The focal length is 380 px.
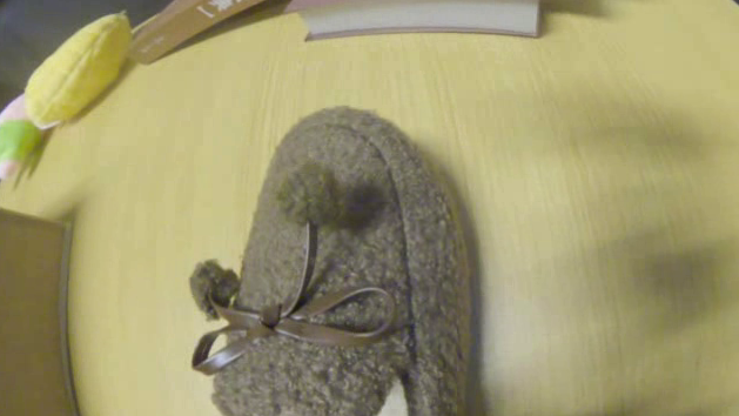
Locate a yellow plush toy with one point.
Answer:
[74, 75]

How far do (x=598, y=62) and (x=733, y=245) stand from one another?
0.483ft

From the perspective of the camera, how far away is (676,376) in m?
0.12

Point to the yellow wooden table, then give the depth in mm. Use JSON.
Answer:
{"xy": [626, 217], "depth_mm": 157}

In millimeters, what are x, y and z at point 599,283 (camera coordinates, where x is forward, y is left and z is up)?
(150, -104, -36)

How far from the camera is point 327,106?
0.24 m

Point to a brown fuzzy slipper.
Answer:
(344, 287)

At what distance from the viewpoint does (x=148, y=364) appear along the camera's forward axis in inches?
8.54

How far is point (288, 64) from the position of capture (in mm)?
270

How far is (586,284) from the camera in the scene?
15.2 centimetres

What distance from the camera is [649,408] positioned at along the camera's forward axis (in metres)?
0.12

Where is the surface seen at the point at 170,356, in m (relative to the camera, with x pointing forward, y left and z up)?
(0.212, 0.135, -0.098)

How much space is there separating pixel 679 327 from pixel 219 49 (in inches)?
16.58

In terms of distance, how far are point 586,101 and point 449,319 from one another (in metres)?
0.16

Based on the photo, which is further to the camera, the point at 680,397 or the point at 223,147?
the point at 223,147

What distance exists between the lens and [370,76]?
237 millimetres

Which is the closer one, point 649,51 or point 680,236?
point 680,236

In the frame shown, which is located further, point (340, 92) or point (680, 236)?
point (340, 92)

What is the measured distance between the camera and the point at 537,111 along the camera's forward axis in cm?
19.4

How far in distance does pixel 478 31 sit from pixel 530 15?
0.124ft
